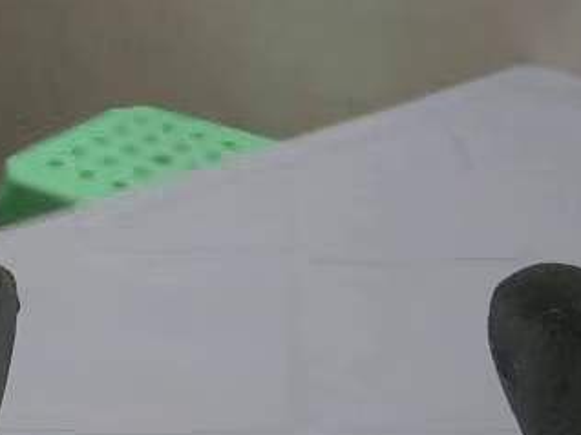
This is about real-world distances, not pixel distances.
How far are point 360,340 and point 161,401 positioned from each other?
0.084 meters

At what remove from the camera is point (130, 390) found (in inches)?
9.27

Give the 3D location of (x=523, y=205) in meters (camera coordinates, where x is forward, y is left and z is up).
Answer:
(0.427, -0.125, 0.006)

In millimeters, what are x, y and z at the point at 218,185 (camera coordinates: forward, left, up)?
(387, 38, 16)

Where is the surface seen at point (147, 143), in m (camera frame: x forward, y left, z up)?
(0.801, 0.157, 0.080)

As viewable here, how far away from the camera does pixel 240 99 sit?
3.049 feet

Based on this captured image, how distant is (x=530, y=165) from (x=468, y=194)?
80mm

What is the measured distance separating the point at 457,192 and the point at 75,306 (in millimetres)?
238

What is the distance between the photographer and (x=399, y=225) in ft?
1.245

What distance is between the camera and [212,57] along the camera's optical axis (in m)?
0.934

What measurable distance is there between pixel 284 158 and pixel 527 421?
1.133 ft

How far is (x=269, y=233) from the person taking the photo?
349 millimetres

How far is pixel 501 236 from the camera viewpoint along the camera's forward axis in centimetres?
38.7

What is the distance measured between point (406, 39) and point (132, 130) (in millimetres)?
315

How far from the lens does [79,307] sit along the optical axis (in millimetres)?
271

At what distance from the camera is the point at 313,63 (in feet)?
2.870

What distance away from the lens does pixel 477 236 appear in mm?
383

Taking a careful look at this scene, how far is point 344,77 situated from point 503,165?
408 mm
